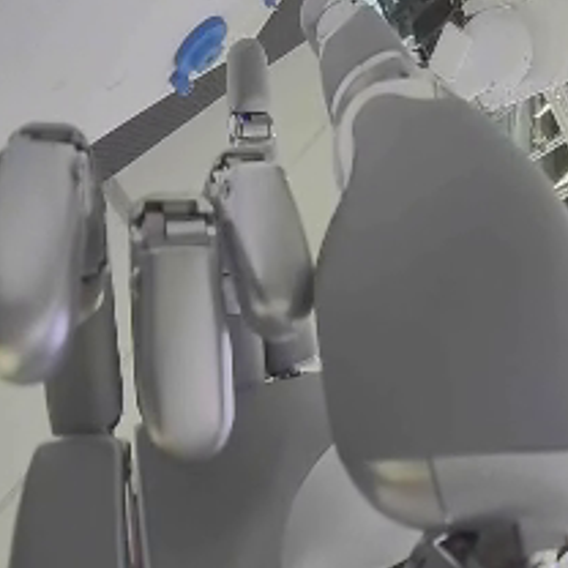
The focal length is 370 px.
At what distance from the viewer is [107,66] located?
241 millimetres

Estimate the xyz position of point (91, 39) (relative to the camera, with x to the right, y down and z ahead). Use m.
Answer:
(-0.130, -0.118, 0.199)

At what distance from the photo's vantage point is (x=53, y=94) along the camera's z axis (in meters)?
0.21

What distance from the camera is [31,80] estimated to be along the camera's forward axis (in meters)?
0.18

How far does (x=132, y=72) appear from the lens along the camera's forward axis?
27.8cm

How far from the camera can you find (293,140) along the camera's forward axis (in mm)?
1102

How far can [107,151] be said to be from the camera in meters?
0.38

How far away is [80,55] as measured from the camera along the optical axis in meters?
0.20

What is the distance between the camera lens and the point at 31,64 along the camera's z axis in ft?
0.56

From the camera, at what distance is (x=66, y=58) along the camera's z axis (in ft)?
0.64
